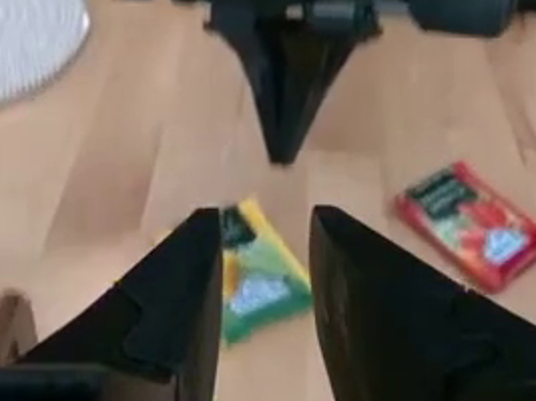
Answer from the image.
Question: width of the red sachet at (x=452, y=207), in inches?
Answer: My estimate is 2.9 inches.

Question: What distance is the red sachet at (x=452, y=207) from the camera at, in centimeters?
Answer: Close to 38.6 centimeters.

